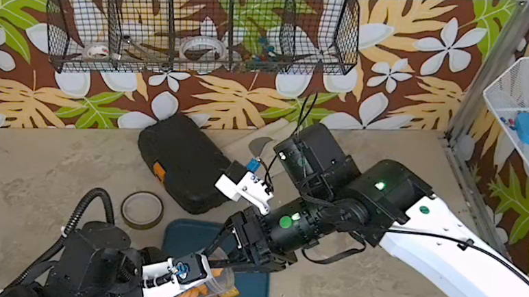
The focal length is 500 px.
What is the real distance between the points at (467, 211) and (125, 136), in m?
0.802
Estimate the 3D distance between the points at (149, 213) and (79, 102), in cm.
34.1
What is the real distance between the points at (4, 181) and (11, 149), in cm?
10.7
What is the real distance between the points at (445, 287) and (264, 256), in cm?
20.2
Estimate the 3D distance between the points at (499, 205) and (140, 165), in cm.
80.9
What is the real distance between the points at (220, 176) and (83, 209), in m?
0.215
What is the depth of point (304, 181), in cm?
58.7
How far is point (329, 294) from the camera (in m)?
0.969
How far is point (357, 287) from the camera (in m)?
0.980
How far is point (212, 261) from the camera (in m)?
0.629
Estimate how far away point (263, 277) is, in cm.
97.1
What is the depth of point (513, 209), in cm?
106.0
